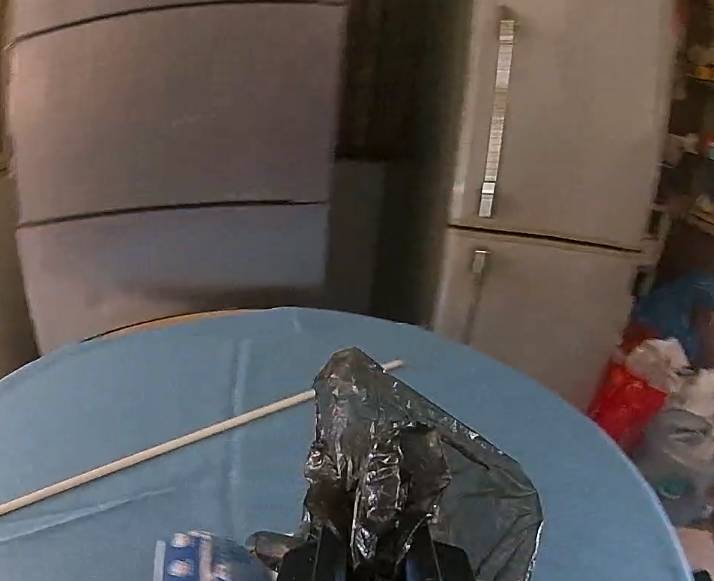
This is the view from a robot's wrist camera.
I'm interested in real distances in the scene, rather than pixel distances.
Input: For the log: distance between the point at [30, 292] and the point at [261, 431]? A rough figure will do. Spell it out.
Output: Five hundred eighty-seven millimetres.
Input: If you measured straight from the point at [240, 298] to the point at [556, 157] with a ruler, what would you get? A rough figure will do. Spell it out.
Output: Six hundred sixty-five millimetres.
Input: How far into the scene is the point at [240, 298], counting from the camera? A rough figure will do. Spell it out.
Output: Eight hundred fourteen millimetres.
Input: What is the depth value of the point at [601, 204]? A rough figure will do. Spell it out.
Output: Eight hundred ninety-eight millimetres.
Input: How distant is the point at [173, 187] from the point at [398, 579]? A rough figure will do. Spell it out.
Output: Seven hundred thirty-five millimetres.
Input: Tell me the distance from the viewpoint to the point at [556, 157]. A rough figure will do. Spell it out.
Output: Eight hundred thirty-seven millimetres.
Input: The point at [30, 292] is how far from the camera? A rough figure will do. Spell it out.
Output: Seven hundred five millimetres.
